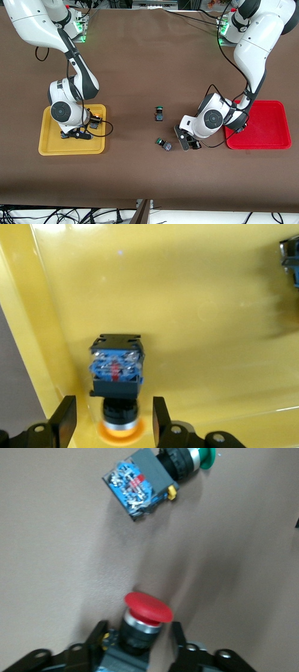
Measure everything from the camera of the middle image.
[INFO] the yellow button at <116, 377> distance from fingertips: 0.8 inches
